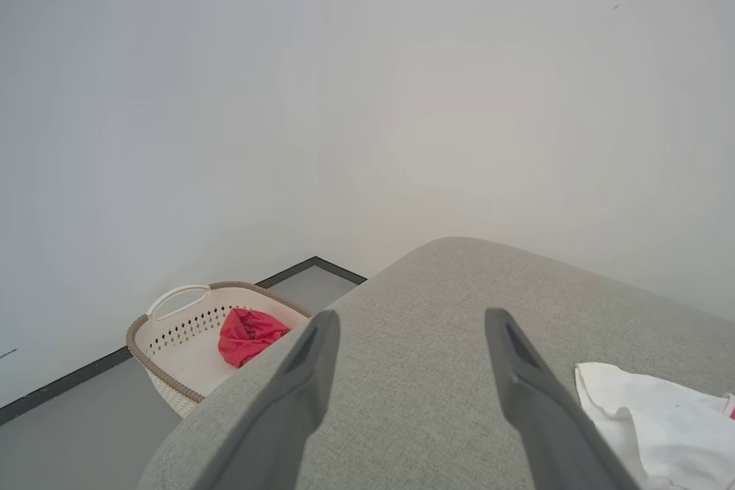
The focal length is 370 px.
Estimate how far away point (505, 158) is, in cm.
73.5
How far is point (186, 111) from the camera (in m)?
0.648
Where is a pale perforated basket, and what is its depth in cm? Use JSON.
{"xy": [170, 339], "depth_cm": 63.6}
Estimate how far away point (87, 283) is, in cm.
59.8
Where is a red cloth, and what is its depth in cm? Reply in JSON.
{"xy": [250, 330], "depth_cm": 64.7}
